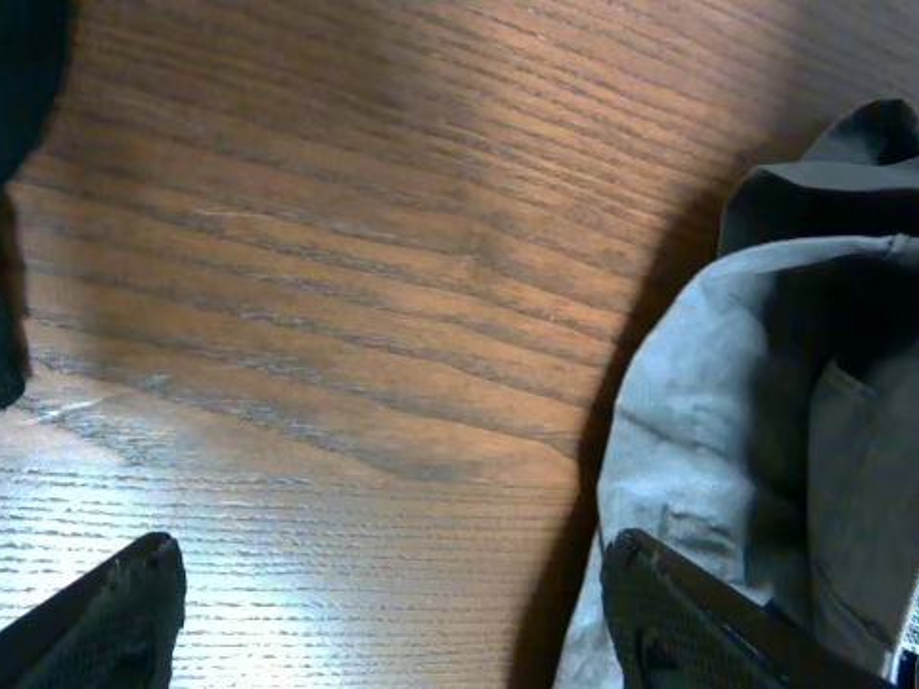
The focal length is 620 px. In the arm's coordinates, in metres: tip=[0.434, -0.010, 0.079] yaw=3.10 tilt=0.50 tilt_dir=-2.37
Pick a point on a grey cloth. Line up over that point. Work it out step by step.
Grey cloth: at (805, 402)
Where the gripper would land: (285, 434)
Offset right in the image ≈ 0.173 m
Offset up in the image ≈ 0.003 m
Image right, in the arm's axes = (cos(yaw), sin(yaw)) = (cos(3.10), sin(3.10)) = (-0.999, 0.042)
Image up, in the arm's axes = (-sin(yaw), cos(yaw)) = (-0.042, -0.999)
Move = offset right · image right + offset up · image up = 0.173 · (-0.999, 0.042) + 0.003 · (-0.042, -0.999) = (-0.173, 0.004) m
New position = tip + move = (0.434, -0.010) + (-0.173, 0.004) = (0.261, -0.006) m
Distance to move = √((-0.173)² + 0.004²) = 0.173 m
Lined up before moving (within 0.02 m)? 0.173 ≥ 0.02, so no
